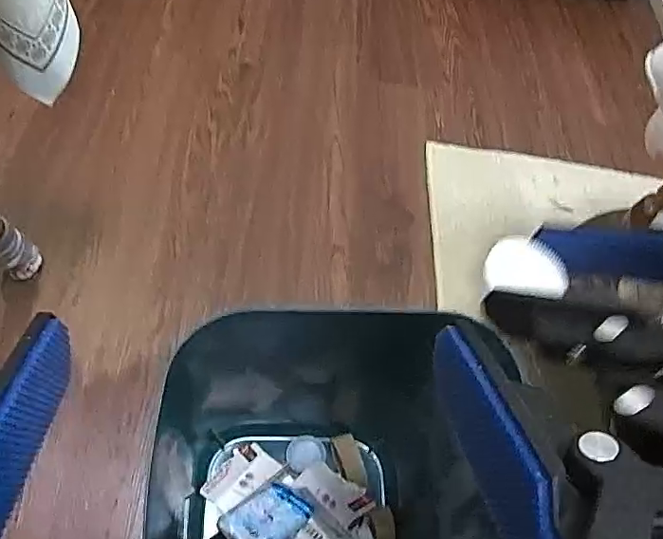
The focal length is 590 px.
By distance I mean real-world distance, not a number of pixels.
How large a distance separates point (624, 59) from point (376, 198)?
685 mm

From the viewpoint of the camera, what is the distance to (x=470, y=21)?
99.2 cm

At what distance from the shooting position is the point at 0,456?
77 mm

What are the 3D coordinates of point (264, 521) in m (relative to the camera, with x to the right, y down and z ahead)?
(-0.052, 0.224, 0.479)

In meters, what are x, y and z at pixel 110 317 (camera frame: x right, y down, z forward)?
(-0.245, 0.059, 0.623)

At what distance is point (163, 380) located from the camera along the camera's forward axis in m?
0.31

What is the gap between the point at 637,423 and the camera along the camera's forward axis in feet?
0.37

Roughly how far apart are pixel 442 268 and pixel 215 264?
278 mm

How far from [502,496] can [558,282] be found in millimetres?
119

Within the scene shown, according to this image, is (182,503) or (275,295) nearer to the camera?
(182,503)

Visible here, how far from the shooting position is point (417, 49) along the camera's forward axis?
3.035ft

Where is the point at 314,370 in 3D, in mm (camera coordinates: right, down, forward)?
(-12, 79, 450)

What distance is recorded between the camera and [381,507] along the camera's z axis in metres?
0.56

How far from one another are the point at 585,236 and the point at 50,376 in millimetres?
163

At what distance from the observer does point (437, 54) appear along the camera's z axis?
0.93 m

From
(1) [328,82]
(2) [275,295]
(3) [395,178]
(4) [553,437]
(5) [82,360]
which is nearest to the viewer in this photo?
(4) [553,437]

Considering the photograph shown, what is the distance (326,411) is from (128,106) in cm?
51.4

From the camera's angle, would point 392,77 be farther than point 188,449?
Yes

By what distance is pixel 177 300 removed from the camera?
0.65 meters

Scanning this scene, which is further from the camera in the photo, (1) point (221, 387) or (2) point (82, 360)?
(2) point (82, 360)

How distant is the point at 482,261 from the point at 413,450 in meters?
0.29

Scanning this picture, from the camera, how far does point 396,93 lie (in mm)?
863

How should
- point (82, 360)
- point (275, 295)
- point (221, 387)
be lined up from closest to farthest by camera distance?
point (221, 387) → point (82, 360) → point (275, 295)
